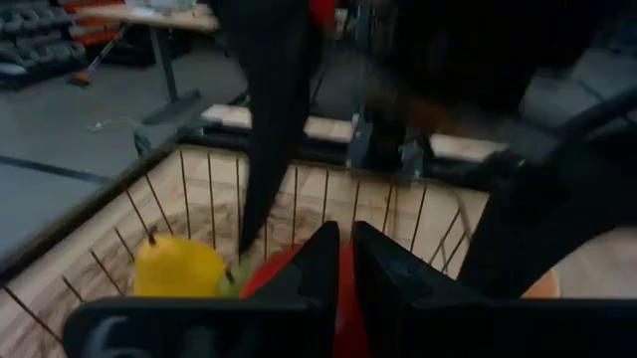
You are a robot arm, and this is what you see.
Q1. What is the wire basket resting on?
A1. The wire basket is on a light wooden surface.

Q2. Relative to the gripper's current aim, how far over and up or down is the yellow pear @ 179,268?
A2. 12.4 cm left and 9.9 cm down, roughly.

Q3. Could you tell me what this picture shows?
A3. A dark gripper reaches into a wire basket holding a yellow pear-shaped fruit and a red object, on a wooden surface in a dim workshop-like room.

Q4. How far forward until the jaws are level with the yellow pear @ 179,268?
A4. That'd be 12.2 cm.

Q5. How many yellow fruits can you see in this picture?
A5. There is one yellow fruit.

